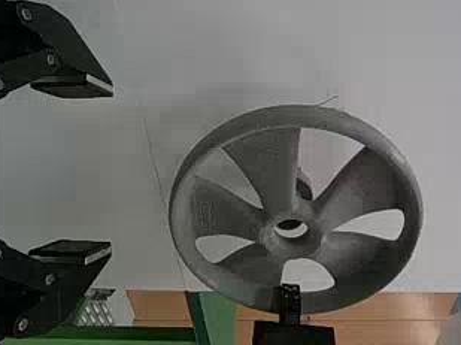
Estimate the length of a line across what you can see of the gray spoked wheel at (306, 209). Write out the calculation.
Actual span ~ 27.5 cm
Opposite edges: (170, 209), (421, 209)
Span in the image = 421 - 170 = 251 px
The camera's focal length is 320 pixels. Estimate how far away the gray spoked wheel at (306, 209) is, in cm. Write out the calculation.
Depth = focal length * actual span / span in the image = 320 * 27.5 / 251 = 35.1 cm
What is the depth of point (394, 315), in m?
1.56
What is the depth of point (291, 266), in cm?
59.4
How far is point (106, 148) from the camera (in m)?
0.47
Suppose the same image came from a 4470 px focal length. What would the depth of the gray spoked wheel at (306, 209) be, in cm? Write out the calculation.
Depth = focal length * actual span / span in the image = 4470 * 27.5 / 251 = 489.7 cm
